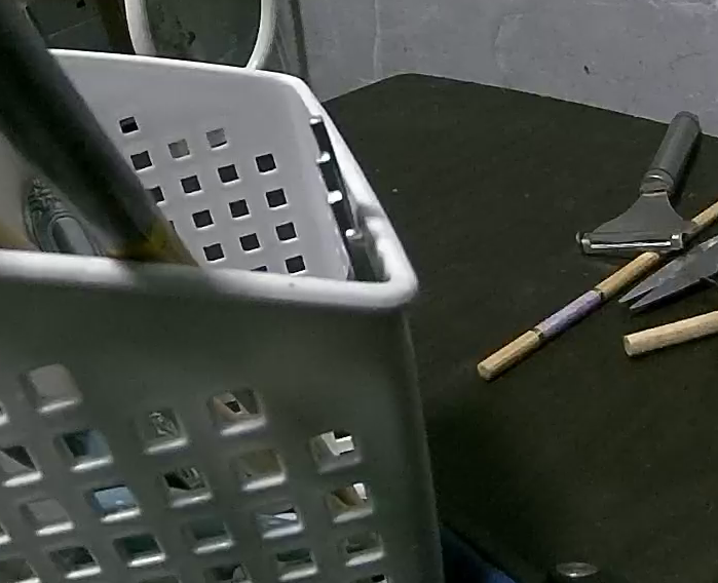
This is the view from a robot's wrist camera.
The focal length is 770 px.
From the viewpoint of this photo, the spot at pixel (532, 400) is 279mm away.
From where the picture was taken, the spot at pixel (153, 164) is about 177mm away.
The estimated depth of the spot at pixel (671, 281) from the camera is 318mm.
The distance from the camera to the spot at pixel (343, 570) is 99mm.
